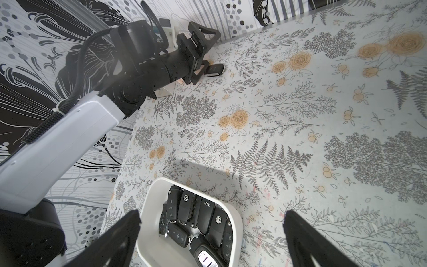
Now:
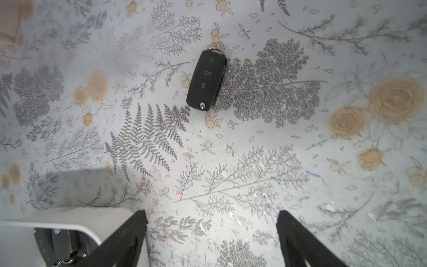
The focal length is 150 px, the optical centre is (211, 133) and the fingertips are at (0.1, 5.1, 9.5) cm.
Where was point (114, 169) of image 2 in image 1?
[232, 176]
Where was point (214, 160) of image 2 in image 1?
[324, 203]
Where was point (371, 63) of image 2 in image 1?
out of view
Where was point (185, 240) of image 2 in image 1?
[276, 256]
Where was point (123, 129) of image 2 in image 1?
[248, 152]
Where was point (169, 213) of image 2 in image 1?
[268, 227]
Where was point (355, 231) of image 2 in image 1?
out of view
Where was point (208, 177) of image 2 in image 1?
[313, 214]
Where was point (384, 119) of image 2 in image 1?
out of view
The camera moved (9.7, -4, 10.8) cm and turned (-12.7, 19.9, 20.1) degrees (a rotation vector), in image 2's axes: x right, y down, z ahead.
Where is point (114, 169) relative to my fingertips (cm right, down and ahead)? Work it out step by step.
In image 1: (232, 176)
Lens distortion: small
With the camera's turn undone = (232, 176) rotated by (12.7, -19.9, -20.1) degrees = (188, 142)
Shift in x = 188 - 114 = 74 px
Pixels from centre = 188 - 211 = -23 px
Depth = (focal length * move right - pixels from centre * move ahead) / shift = (150 * 9.7 - (-23) * 10.8) / 74 = (1455 - (-248.4)) / 74 = 1703.4 / 74 = 23.0 cm
Right of the camera ~ -14.8 cm
Down from the camera ~ 5.2 cm
Offset = (right, down, depth) - fingertips = (-14.8, 5.2, 23.0) - (0.1, 5.1, 9.5) = (-14.9, 0.1, 13.5) cm
Between the fingers? no
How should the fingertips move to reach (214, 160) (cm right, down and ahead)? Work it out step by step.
In image 1: (324, 203)
Lens distortion: small
With the camera's turn undone = (324, 203) rotated by (12.7, -19.9, -20.1) degrees = (262, 133)
Shift in x = 262 - 214 = 48 px
Pixels from centre = 262 - 211 = 51 px
Depth = (focal length * move right - pixels from centre * move ahead) / shift = (150 * 9.7 - 51 * 10.8) / 48 = (1455 - 550.8) / 48 = 904.2 / 48 = 18.8 cm
Right of the camera ~ 0.5 cm
Down from the camera ~ 3.2 cm
Offset = (right, down, depth) - fingertips = (0.5, 3.2, 18.8) - (0.1, 5.1, 9.5) = (0.4, -1.9, 9.3) cm
Between the fingers? no
